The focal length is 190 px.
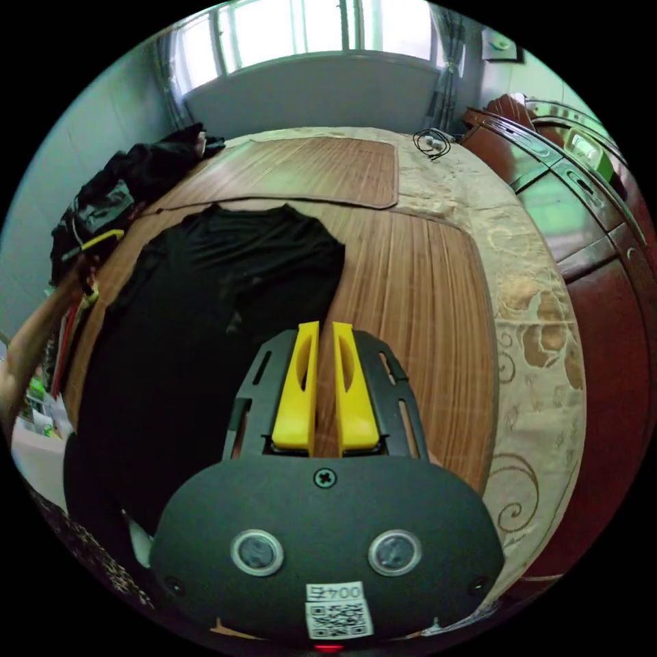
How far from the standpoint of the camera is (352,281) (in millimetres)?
324

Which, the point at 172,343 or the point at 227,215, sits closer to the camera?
the point at 172,343

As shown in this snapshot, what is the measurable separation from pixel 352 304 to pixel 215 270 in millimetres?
286

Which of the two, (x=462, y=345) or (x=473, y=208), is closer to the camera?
(x=462, y=345)

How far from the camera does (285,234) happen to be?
370 mm

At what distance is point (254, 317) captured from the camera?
29.3 centimetres

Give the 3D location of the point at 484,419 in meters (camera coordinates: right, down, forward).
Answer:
(0.239, 0.135, 0.219)

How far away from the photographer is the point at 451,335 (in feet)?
0.910

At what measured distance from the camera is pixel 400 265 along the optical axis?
33.6cm

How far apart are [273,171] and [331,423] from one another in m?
0.760

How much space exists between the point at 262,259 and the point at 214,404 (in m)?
0.276

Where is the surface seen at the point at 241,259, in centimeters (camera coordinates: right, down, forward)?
(-18.5, -15.2, 35.1)

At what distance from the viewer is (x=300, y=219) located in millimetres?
382

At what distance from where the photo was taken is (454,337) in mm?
276

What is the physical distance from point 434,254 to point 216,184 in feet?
2.522

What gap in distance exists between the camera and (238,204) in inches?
17.02

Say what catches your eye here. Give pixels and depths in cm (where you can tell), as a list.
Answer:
- black t-shirt [218,294]: 31.5 cm
- dark wooden headboard cabinet [588,205]
- coiled cable [431,144]

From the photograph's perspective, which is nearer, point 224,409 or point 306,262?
point 224,409
